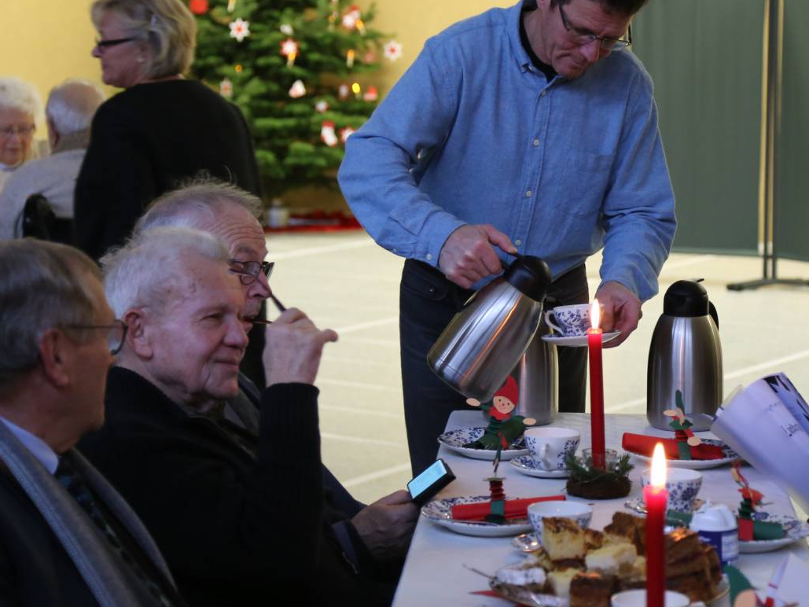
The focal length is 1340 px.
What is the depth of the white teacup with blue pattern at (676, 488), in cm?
205.9
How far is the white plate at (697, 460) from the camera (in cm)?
238.3
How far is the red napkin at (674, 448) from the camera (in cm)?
244.7
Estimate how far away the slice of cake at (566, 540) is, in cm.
178.9
